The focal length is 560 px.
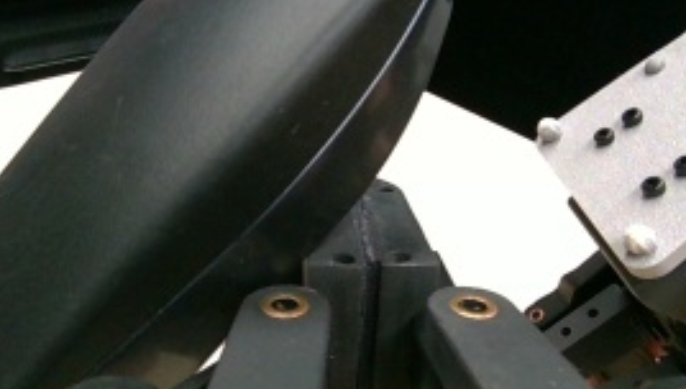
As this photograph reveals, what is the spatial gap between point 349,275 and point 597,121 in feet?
0.287

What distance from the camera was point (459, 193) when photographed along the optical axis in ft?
1.283

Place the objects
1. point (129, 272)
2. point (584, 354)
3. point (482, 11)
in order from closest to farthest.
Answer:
point (129, 272) < point (584, 354) < point (482, 11)

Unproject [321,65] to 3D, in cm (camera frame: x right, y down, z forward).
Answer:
(-0.3, -1.8, 8.0)

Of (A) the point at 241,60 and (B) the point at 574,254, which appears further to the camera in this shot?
(B) the point at 574,254

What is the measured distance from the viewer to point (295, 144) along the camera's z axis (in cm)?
8.0

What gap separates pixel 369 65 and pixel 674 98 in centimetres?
8.3

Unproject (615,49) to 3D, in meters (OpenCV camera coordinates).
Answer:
(0.472, -0.251, 1.008)

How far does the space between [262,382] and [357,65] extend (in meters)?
0.047

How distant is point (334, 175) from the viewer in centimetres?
8.4

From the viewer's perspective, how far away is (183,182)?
7.6 cm

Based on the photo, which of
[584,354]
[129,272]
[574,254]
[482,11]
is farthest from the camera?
[482,11]

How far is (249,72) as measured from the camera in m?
0.080

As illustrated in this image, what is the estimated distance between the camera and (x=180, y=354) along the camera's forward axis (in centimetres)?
8.1

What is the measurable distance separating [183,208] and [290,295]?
0.019 m

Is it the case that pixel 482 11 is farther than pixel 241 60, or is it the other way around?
pixel 482 11

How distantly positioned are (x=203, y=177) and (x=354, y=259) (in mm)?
26

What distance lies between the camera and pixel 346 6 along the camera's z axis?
0.268 feet

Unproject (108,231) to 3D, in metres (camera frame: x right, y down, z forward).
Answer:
(-0.033, 0.005, 0.075)

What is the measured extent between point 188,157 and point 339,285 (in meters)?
0.029

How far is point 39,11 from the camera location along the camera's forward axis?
117.4 centimetres

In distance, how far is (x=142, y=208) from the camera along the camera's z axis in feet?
0.248

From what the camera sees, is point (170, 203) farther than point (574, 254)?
No
